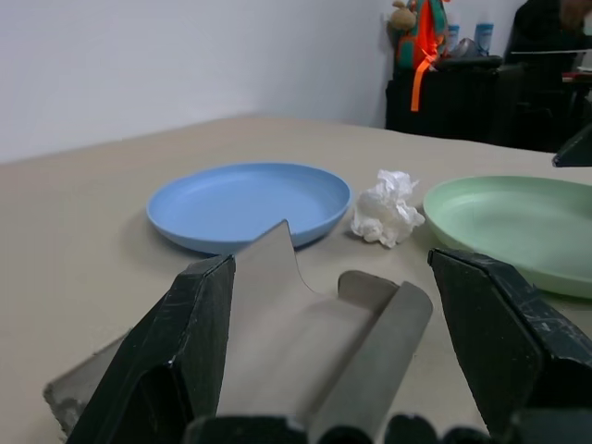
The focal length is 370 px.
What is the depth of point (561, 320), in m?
0.064
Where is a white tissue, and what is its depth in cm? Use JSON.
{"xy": [385, 219], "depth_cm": 29.3}
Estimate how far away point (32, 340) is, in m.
0.213
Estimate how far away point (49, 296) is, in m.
0.249
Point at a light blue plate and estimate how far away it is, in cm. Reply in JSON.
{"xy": [213, 212], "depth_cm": 34.8}
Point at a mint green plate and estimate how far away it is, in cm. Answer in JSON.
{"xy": [529, 222], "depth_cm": 32.9}
